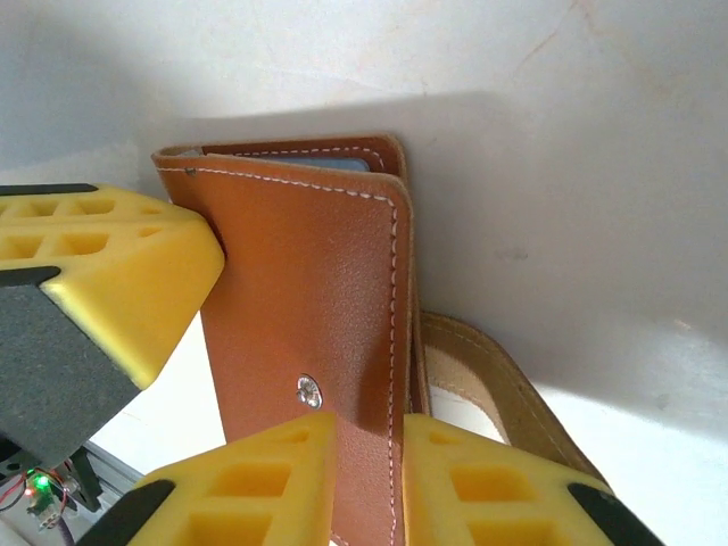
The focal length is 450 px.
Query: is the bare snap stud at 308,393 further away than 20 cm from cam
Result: No
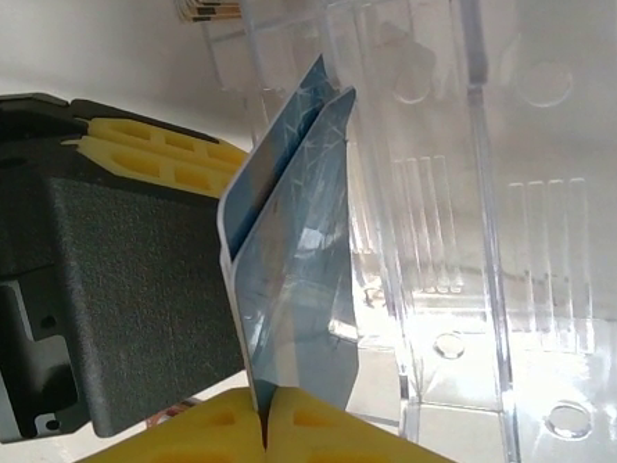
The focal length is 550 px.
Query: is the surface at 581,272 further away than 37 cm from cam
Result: No
